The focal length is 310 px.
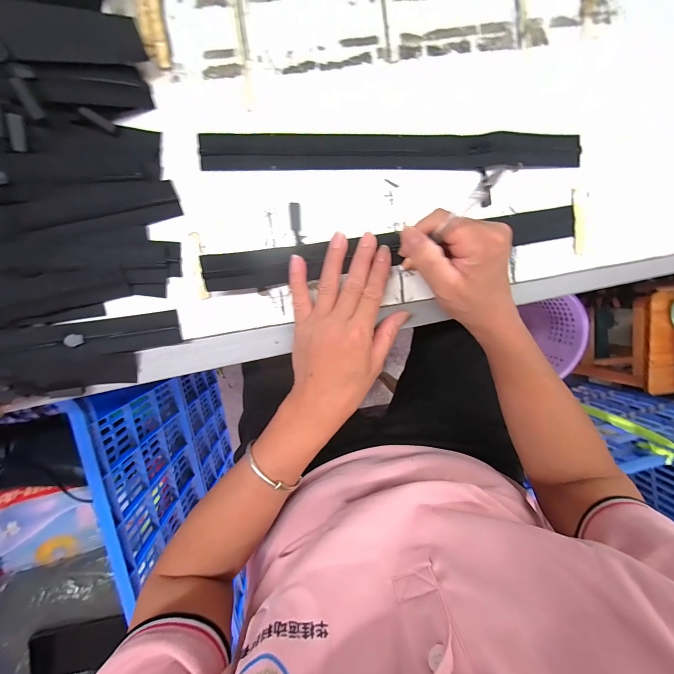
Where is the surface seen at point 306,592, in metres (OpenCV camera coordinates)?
(-0.020, 0.165, 0.203)

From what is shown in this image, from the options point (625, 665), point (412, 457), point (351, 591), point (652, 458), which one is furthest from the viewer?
point (652, 458)

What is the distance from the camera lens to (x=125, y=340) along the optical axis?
0.920 feet

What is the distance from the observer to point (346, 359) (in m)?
0.26

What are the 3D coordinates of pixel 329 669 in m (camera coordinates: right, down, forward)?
(-0.004, 0.185, 0.174)

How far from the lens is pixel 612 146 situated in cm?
30.9

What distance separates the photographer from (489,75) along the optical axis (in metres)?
0.29

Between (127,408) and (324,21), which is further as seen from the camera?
(127,408)

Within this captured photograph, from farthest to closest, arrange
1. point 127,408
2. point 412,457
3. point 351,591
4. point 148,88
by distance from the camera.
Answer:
point 127,408, point 412,457, point 148,88, point 351,591

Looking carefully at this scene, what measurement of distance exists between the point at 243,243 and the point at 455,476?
1.013 ft

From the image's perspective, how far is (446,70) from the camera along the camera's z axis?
11.11 inches

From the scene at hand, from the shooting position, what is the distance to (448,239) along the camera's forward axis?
0.782 feet

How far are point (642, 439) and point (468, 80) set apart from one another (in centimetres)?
78.4

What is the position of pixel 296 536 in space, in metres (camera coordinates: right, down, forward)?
(-0.039, 0.192, 0.302)

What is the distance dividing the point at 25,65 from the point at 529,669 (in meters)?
0.48

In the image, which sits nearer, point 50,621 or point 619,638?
point 619,638

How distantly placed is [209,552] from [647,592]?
0.31 m

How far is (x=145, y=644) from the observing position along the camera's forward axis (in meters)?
0.21

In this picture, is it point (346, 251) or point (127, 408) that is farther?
point (127, 408)

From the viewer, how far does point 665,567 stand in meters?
0.20

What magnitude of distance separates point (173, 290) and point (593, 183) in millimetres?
413

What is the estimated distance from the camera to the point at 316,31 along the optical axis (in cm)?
27.1

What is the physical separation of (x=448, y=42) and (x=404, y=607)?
0.45 m
